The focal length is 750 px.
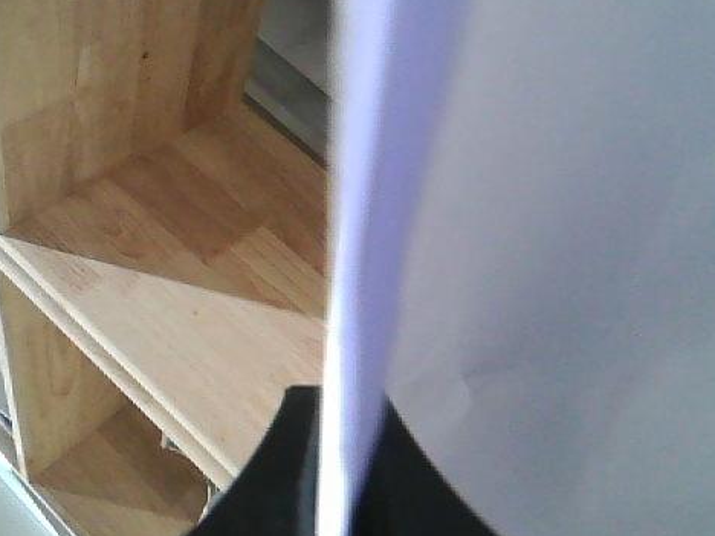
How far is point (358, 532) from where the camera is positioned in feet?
0.302

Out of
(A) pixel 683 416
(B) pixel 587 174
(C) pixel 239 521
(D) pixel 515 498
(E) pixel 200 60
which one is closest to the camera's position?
(C) pixel 239 521

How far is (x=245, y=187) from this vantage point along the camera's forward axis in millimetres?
742

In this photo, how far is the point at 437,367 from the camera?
0.299m

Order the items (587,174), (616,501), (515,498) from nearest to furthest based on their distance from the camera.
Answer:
(587,174) < (616,501) < (515,498)

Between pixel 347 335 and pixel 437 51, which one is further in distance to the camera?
pixel 437 51

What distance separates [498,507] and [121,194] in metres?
0.484

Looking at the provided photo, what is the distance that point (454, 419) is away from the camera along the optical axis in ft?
1.039

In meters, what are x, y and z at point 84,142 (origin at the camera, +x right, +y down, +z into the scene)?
(-0.235, -0.108, 0.645)

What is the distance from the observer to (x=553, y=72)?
0.207 metres

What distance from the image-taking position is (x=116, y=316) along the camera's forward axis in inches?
24.65

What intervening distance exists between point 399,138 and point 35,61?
1.294 ft

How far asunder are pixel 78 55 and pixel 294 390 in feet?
1.739

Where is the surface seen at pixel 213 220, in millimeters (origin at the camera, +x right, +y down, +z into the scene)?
(-136, -45, 707)

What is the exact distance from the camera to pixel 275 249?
710 mm

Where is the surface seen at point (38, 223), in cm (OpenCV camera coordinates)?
(-27.8, -3.9, 65.4)

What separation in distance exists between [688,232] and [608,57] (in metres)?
0.065

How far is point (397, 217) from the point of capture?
348 millimetres

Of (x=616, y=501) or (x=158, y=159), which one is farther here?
(x=158, y=159)

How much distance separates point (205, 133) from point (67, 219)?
17.0 centimetres

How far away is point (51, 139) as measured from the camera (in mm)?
609

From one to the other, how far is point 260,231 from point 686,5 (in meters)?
0.544

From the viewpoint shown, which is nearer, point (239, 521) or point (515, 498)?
point (239, 521)
